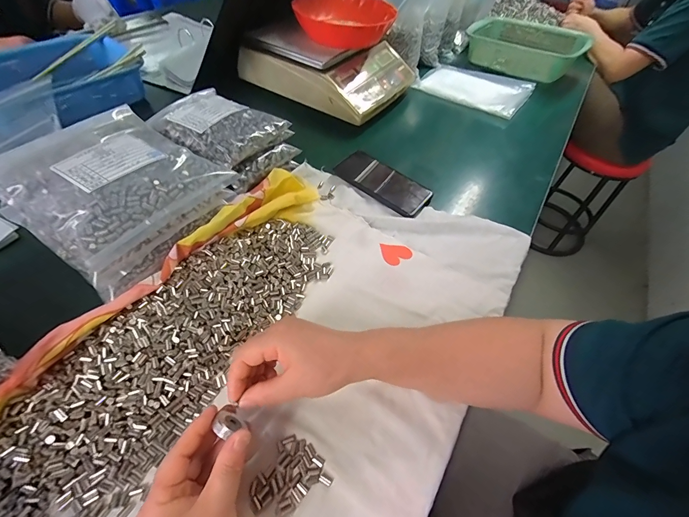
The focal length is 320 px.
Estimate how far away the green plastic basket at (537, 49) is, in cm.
90.9
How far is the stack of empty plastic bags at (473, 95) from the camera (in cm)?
81.7
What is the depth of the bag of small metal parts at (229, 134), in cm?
48.4
